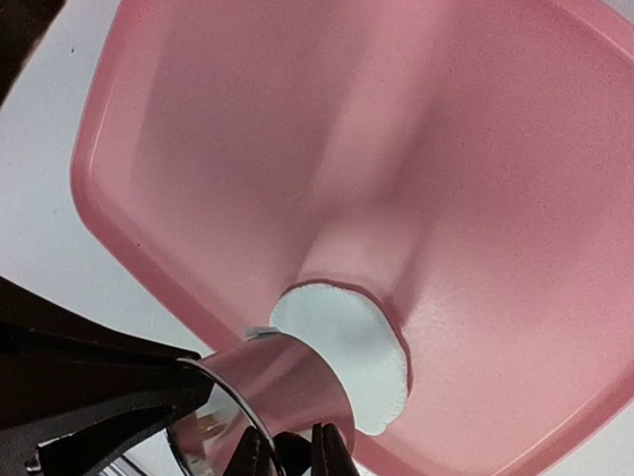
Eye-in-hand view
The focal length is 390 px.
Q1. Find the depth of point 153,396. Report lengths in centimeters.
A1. 9.7 centimeters

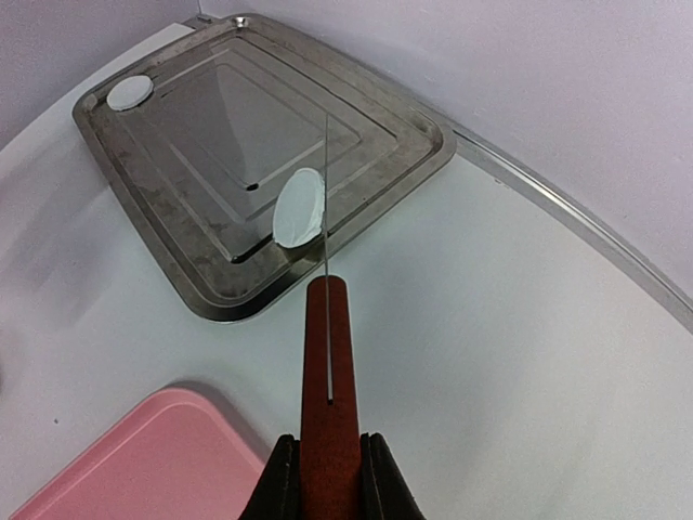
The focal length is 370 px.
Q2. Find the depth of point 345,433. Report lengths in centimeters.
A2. 8.5 centimeters

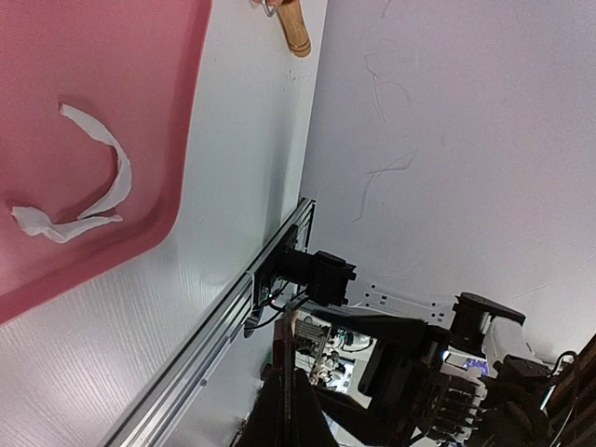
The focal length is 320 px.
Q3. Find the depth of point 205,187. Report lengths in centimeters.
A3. 31.1 centimeters

